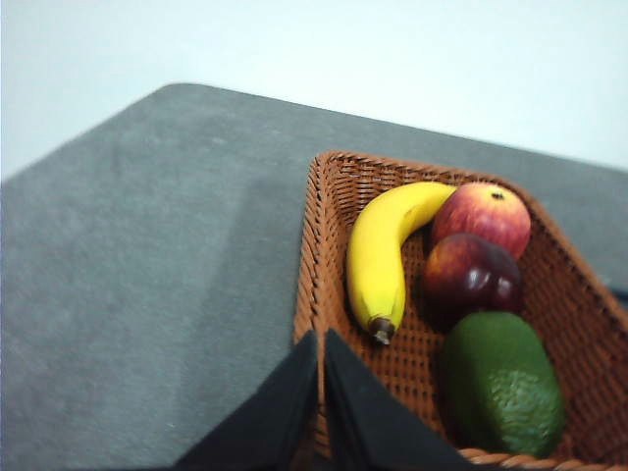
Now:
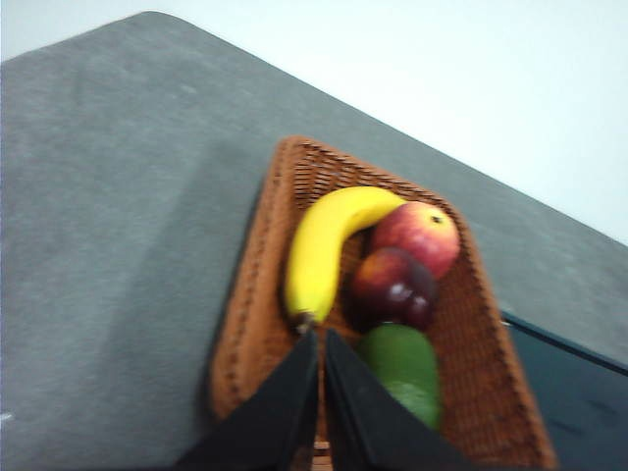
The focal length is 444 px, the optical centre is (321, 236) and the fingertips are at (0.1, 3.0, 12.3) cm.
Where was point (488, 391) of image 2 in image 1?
[609, 369]
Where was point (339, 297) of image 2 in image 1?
[410, 300]
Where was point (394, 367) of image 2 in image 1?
[494, 356]
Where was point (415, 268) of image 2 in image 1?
[488, 249]
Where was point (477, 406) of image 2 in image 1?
[600, 390]
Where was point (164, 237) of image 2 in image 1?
[220, 276]
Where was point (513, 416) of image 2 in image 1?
out of view
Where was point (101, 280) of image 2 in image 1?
[166, 328]
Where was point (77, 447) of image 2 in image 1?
out of view
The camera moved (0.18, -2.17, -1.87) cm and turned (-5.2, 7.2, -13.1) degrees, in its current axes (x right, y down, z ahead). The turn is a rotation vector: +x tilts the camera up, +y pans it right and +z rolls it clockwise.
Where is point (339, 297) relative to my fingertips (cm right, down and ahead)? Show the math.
Match in image 1: (410, 300)
Lens distortion: small
Without the rotation = (410, 300) rotated by (5.2, -7.2, 13.1) degrees = (341, 271)
Shift in y = 271 - 297 = -26 px
Pixels from centre = 271 - 236 = 35 px
Depth = (focal length * move down - pixels from centre * move ahead) / shift = (444 * (-2.17) - 35 * (-1.87)) / (-26) = (-963.48 - (-65.45)) / (-26) = -898.03 / (-26) = 34.5 cm
Right of the camera = (x - centre x) * depth / focal length = (339 - 321) * 34.5 / 444 = 1.4 cm
Down from the camera = (y - centre y) * depth / focal length = (297 - 236) * 34.5 / 444 = 4.7 cm
From the fingertips = (right, down, depth) - fingertips = (1.4, 4.7, 34.5) - (0.1, 3.0, 12.3) = (1.3, 1.7, 22.2) cm
Between the fingers? no
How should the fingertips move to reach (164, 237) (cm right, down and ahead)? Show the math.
Match in image 1: (220, 276)
Lens distortion: small
Without the rotation = (220, 276) rotated by (5.2, -7.2, 13.1) degrees = (158, 205)
Shift in y = 205 - 237 = -32 px
Pixels from centre = 205 - 236 = -31 px
Depth = (focal length * move down - pixels from centre * move ahead) / shift = (444 * (-2.17) - (-31) * (-1.87)) / (-32) = (-963.48 - 57.97) / (-32) = -1021.45 / (-32) = 31.9 cm
Right of the camera = (x - centre x) * depth / focal length = (164 - 321) * 31.9 / 444 = -11.3 cm
Down from the camera = (y - centre y) * depth / focal length = (237 - 236) * 31.9 / 444 = 0.1 cm
From the fingertips = (right, down, depth) - fingertips = (-11.3, 0.1, 31.9) - (0.1, 3.0, 12.3) = (-11.4, -2.9, 19.6) cm
Between the fingers? no
